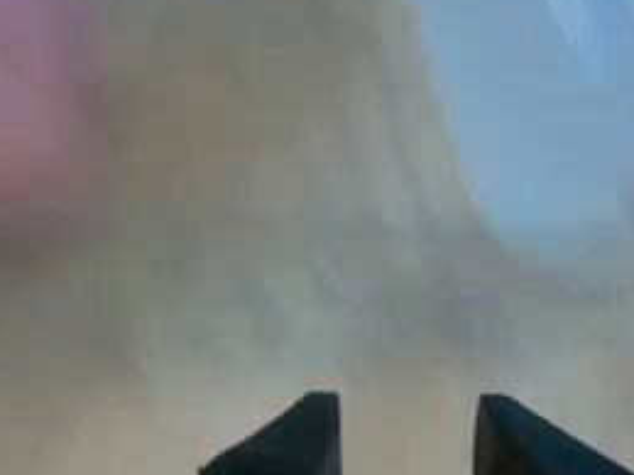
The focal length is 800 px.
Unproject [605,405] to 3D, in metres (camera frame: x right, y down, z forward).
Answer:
(0.135, 0.079, 0.367)

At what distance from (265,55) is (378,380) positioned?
191mm

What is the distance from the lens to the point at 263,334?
0.332 metres

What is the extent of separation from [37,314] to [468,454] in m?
0.185

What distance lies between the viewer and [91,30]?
15.78 inches

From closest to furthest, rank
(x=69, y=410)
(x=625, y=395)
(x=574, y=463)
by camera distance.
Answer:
(x=574, y=463), (x=69, y=410), (x=625, y=395)

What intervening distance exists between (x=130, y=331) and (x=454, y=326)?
14.7 centimetres

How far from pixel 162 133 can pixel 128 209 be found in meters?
0.048

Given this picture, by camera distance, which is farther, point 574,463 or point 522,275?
point 522,275

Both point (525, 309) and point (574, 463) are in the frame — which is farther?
point (525, 309)

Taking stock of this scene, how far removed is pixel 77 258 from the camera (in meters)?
0.327

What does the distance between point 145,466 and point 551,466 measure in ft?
0.765

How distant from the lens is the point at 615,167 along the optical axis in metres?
0.466

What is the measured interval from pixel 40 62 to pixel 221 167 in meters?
0.136

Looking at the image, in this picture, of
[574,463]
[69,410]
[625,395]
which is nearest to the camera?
[574,463]

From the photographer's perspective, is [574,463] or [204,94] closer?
[574,463]

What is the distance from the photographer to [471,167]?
43.0 cm

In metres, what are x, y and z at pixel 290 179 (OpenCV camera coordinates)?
(-0.013, -0.027, 0.385)

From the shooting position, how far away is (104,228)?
1.112 feet

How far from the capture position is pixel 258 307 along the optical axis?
34.0 centimetres

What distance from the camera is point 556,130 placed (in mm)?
468

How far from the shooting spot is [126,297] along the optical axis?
324 millimetres

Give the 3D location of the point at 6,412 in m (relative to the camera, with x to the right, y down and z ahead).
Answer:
(-0.113, 0.064, 0.283)
